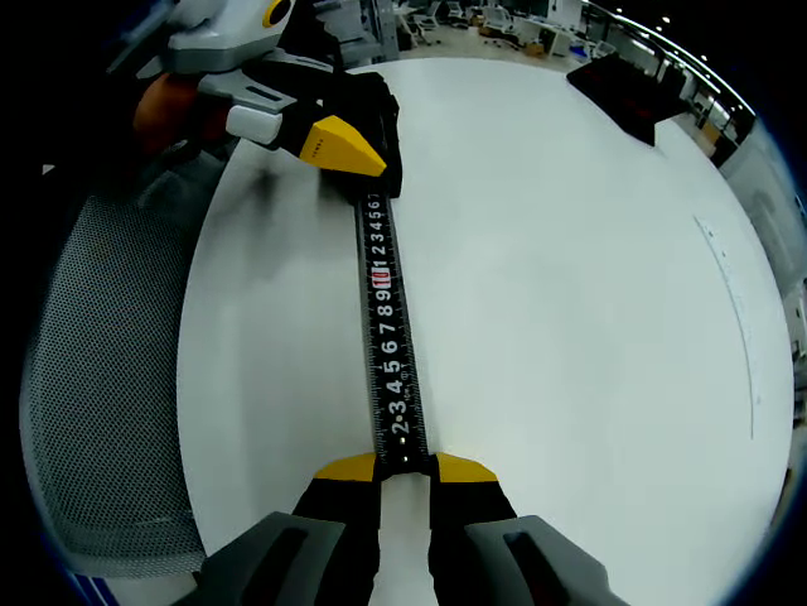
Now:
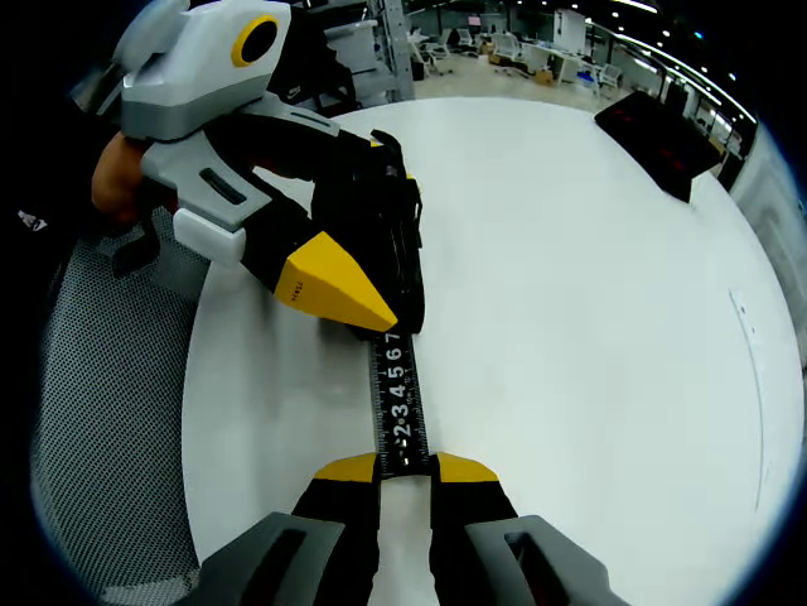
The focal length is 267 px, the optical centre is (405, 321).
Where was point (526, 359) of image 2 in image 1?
[490, 220]
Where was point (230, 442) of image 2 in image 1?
[229, 310]
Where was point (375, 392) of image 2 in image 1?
[364, 224]
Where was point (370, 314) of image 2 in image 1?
[365, 158]
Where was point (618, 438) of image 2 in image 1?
[586, 293]
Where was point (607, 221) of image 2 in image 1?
[565, 145]
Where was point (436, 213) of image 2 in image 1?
[416, 133]
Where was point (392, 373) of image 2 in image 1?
moved
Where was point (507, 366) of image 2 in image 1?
[473, 224]
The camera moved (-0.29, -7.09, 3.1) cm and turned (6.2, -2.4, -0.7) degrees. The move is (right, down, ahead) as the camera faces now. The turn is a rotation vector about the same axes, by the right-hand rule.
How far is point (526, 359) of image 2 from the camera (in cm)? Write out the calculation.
Match in image 1: (490, 220)
Lens distortion: too large to triangulate
Depth ~ 13.9 cm
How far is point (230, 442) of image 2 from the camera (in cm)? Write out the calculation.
Match in image 1: (229, 310)
Lens distortion: too large to triangulate
Depth ~ 13.4 cm
